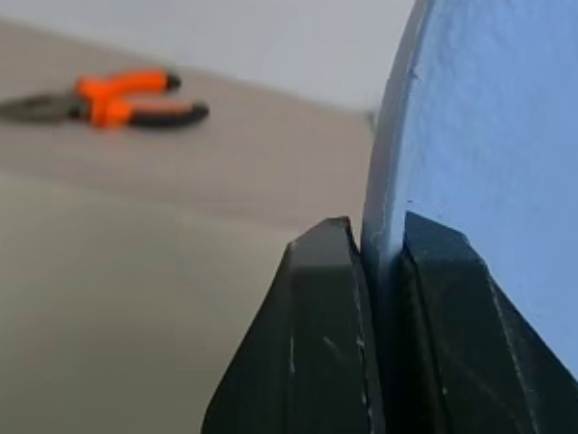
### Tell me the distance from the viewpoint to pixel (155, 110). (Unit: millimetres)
Approximately 511 millimetres

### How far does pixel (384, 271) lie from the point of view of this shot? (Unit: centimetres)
Approximately 8 centimetres

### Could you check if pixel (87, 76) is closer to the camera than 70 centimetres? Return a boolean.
True

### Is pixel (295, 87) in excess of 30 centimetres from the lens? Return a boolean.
True

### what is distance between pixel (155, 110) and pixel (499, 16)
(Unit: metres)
Approximately 0.41 metres

